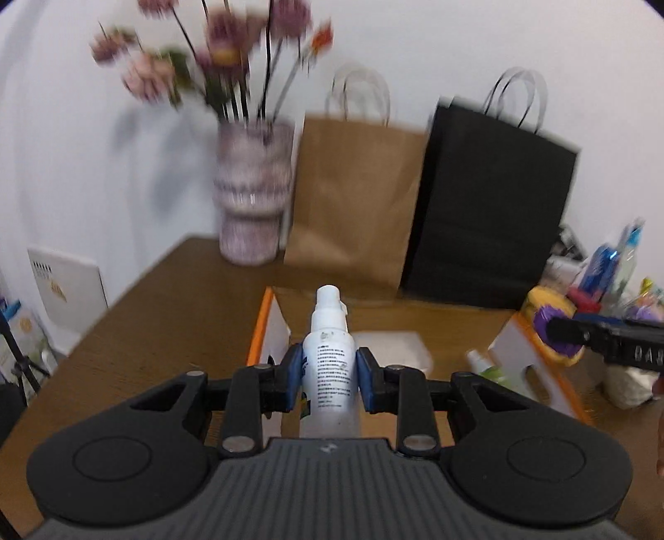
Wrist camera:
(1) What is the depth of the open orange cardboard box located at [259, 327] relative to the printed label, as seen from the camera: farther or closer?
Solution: farther
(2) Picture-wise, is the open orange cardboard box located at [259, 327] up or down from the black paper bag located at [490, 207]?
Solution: down
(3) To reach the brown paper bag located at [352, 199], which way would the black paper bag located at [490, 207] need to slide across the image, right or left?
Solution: left
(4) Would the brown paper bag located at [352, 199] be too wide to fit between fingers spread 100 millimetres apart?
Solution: yes
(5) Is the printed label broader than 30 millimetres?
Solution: no
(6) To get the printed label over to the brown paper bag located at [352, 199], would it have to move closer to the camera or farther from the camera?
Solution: farther
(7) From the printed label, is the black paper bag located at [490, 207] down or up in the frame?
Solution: up
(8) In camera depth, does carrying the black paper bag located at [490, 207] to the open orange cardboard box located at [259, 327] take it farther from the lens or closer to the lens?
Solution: closer
